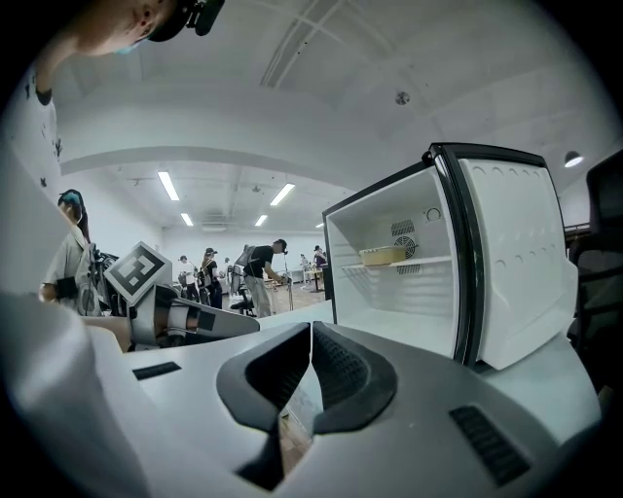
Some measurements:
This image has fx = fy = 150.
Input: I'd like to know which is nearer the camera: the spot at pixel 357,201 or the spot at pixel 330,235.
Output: The spot at pixel 357,201
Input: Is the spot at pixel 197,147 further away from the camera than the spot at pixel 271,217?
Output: No
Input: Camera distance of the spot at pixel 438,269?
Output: 379 mm
